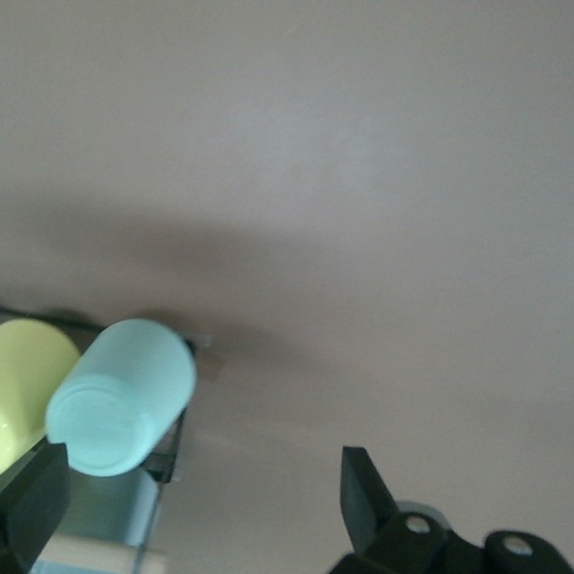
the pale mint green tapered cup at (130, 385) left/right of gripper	left
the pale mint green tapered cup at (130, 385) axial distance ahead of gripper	83 millimetres
